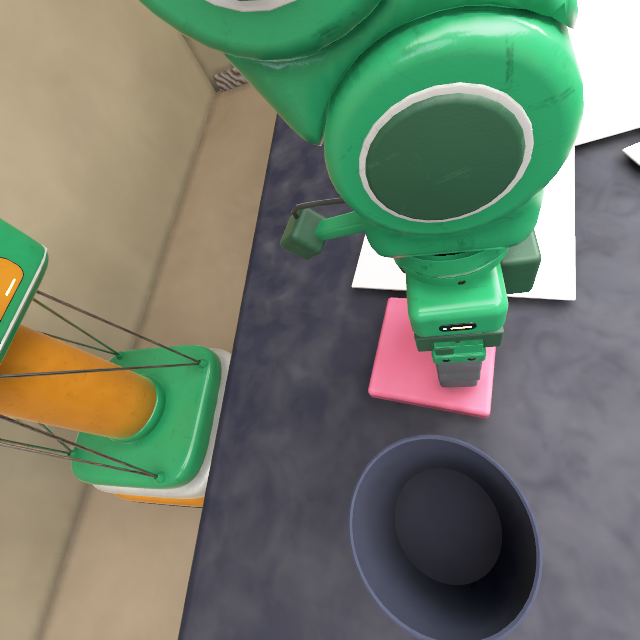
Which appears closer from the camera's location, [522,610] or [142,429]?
[522,610]

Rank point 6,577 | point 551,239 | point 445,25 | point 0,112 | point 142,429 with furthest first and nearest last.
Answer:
point 0,112 > point 6,577 > point 142,429 > point 551,239 > point 445,25

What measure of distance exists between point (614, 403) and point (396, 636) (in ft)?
0.753

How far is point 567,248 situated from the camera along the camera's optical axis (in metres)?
0.322

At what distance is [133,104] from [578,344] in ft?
6.645

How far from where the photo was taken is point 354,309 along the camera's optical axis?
37.8 centimetres

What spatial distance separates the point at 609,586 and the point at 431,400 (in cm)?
15.3

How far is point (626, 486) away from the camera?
0.798ft

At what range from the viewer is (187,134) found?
2025 mm

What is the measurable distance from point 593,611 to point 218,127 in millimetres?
2447

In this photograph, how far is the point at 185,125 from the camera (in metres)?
2.016

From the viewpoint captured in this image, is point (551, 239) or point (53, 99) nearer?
point (551, 239)

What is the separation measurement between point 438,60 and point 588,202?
0.352m

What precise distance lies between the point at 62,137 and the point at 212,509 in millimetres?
1561

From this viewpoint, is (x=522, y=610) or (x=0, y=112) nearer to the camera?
(x=522, y=610)

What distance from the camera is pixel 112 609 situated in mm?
1062

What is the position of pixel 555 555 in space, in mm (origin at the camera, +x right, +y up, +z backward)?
(158, -158, -240)

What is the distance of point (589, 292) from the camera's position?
1.008ft

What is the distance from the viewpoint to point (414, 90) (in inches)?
3.55

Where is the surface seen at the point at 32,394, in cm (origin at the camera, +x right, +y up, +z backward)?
(-54.2, -14.1, -67.5)

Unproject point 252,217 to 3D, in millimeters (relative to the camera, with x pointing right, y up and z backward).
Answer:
(-312, 474, -1653)

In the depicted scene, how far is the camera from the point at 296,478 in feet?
1.049

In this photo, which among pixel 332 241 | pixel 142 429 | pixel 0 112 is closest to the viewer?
pixel 332 241
